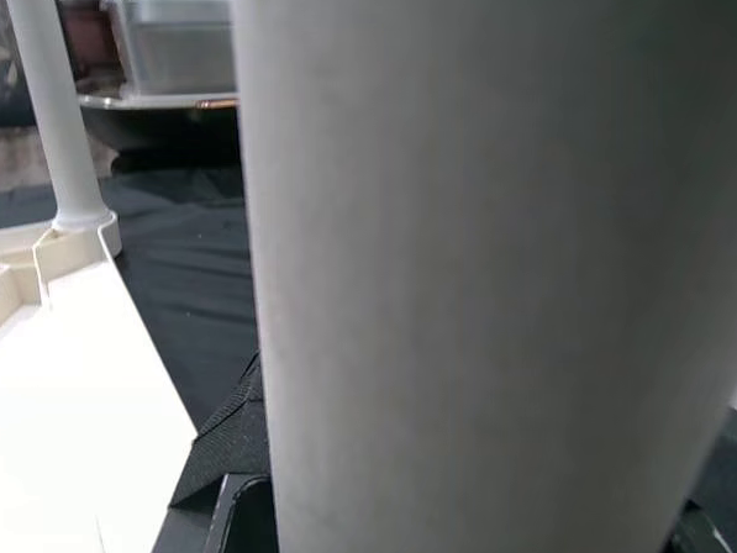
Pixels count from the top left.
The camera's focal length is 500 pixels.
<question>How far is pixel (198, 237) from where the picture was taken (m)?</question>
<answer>about 0.452 metres</answer>
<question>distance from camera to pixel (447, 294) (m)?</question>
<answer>about 0.045 metres</answer>
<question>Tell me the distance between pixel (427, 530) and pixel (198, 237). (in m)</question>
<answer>about 0.433 metres</answer>
